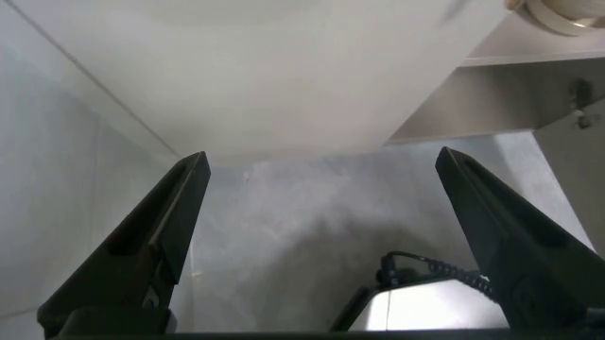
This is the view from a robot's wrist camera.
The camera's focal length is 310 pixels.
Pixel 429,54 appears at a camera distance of 12.4 inches.
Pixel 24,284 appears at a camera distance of 8.9 inches.
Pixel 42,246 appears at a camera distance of 9.6 inches.
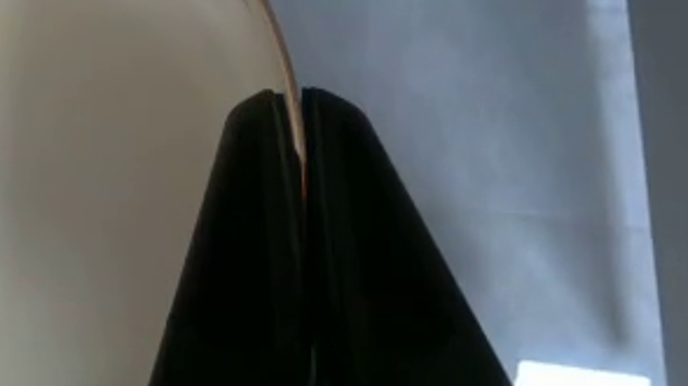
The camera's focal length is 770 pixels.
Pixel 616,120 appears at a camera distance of 26.7 inches.
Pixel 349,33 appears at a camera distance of 27.3 inches.
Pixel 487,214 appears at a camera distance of 27.5 inches.
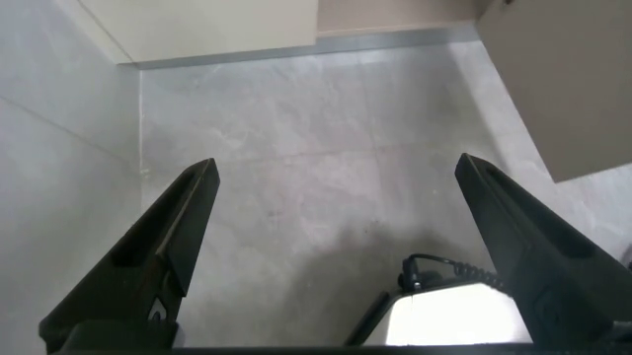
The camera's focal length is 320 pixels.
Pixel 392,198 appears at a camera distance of 29.6 inches.
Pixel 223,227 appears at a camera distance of 28.5 inches.
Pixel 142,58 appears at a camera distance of 25.9 inches.
